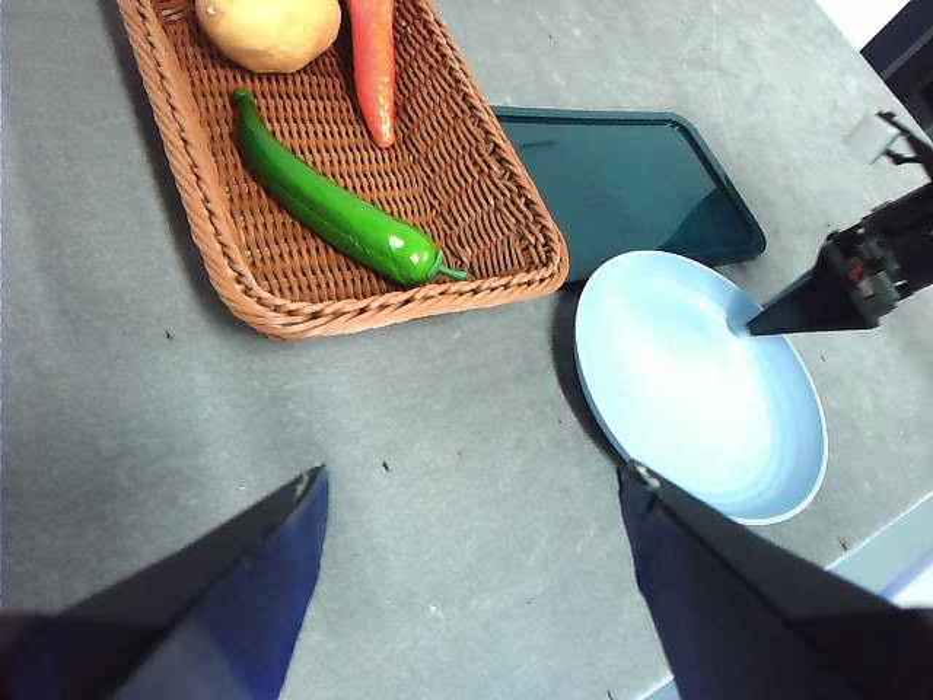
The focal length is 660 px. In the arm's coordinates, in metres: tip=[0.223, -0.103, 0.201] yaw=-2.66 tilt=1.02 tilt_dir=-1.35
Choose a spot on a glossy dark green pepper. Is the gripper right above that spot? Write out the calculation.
Glossy dark green pepper: at (328, 204)
Spot straight below the gripper: (305, 659)
Offset right in the picture ≈ -0.027 m (measured parallel to the ground, though from here the point appears right of the landing spot)
Offset up in the picture ≈ 0.210 m
Picture right, in the arm's axes = (cos(yaw), sin(yaw)) = (cos(-2.66), sin(-2.66)) = (-0.886, -0.463)
Picture up, in the arm's axes = (-sin(yaw), cos(yaw)) = (0.463, -0.886)
Move = offset right × picture right + offset up × picture up = -0.027 × (-0.886, -0.463) + 0.210 × (0.463, -0.886) = (0.121, -0.174) m
New position = tip + move = (0.223, -0.103) + (0.121, -0.174) = (0.344, -0.277) m
Length of the move = √(0.121² + (-0.174)²) = 0.212 m
Lined up (within 0.02 m)? 0.212 ≥ 0.02, so no
